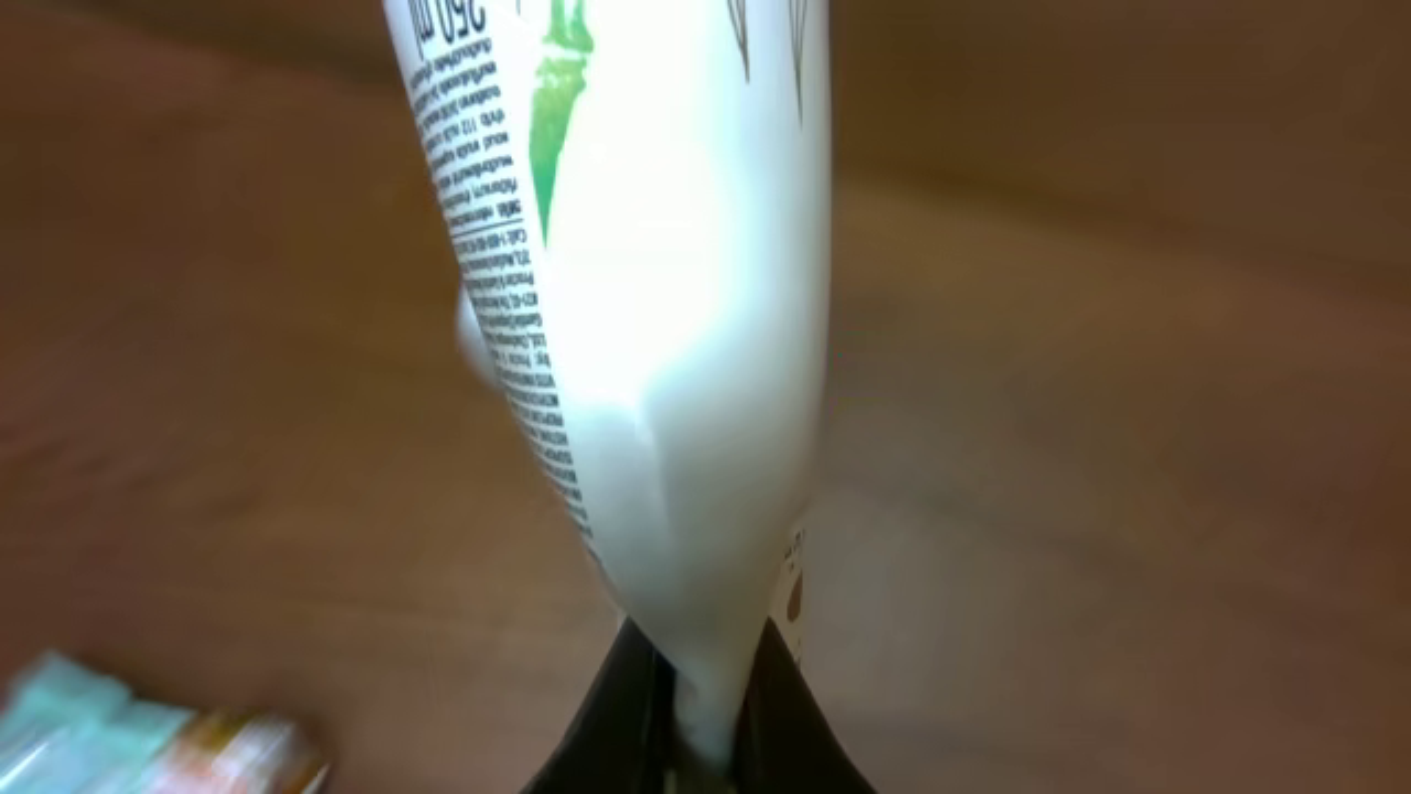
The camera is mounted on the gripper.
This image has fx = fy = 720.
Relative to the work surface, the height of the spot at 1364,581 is 0.0 cm.
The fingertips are 22.8 cm off the work surface.
